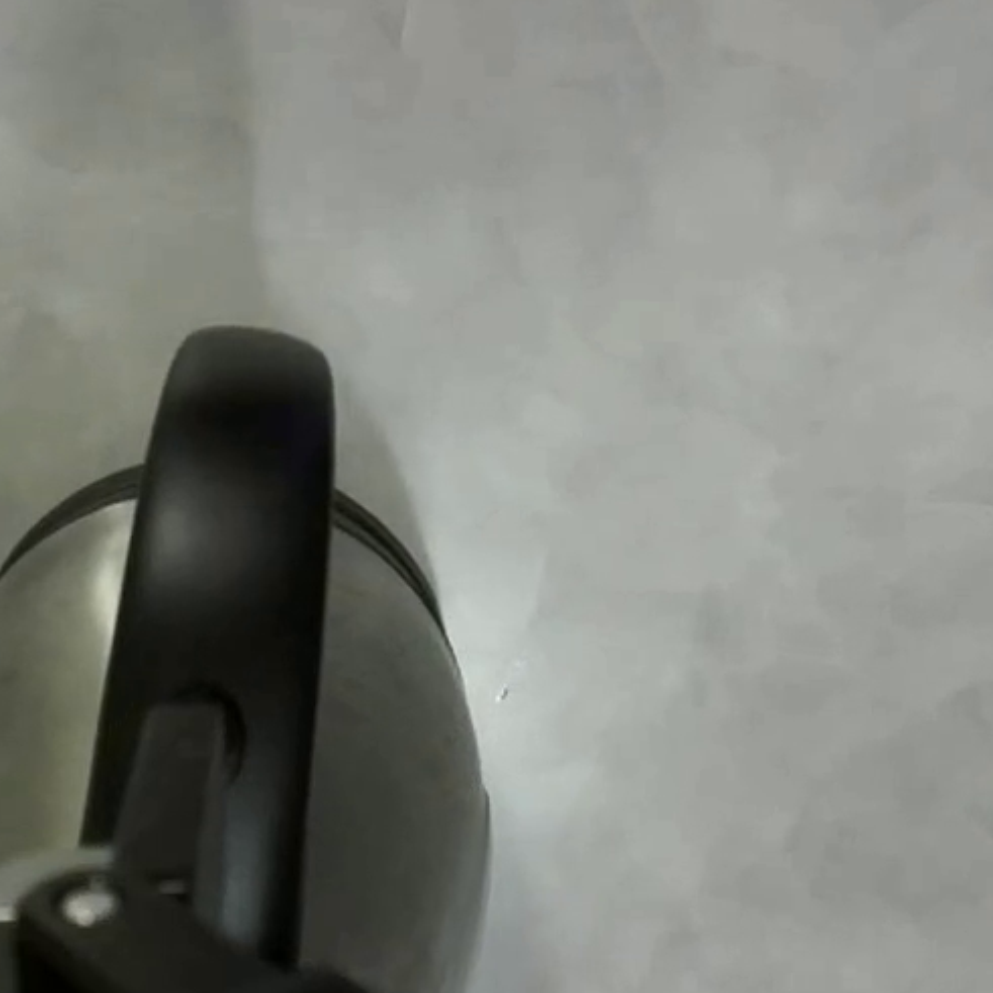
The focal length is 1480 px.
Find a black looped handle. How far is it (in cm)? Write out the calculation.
Position in the image: (225, 579)
Endpoints: (116, 632), (319, 650)
Apparent size = √((319 - 116)² + (650 - 632)²) = 204 px
Real size ≈ 3.6 cm
Depth = focal length × real size / apparent size = 1480 × 3.6 / 204 = 26.1 cm
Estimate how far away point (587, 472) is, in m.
0.479
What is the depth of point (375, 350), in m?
0.466
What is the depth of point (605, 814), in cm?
51.8
